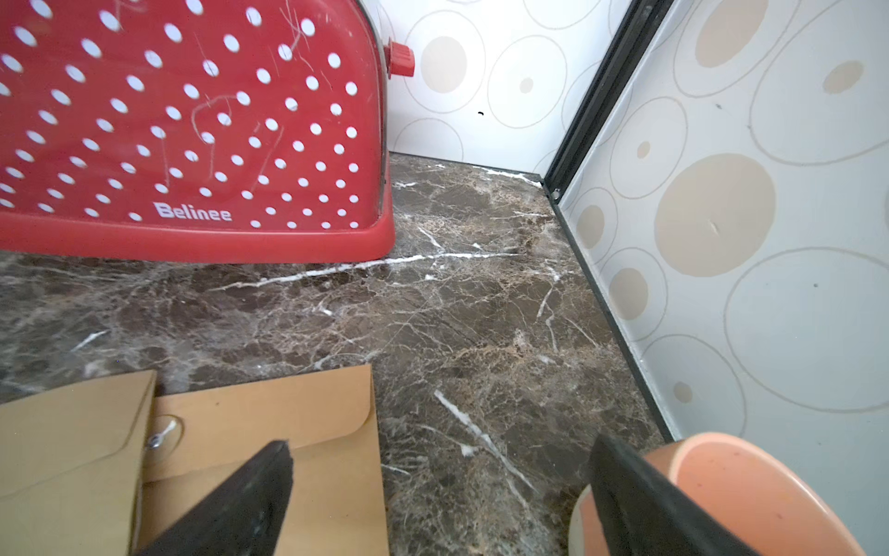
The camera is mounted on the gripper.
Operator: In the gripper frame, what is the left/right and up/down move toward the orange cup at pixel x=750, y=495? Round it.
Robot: 5 in right / 2 in down
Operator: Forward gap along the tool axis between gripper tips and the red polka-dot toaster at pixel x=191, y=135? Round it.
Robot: 5 in
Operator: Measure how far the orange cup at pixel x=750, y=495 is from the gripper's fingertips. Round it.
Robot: 6 in
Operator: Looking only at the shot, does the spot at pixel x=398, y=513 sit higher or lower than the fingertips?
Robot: lower
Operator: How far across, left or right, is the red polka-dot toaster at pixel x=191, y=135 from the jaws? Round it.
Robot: 6 in left
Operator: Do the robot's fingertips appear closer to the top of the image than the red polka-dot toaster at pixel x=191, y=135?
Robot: no
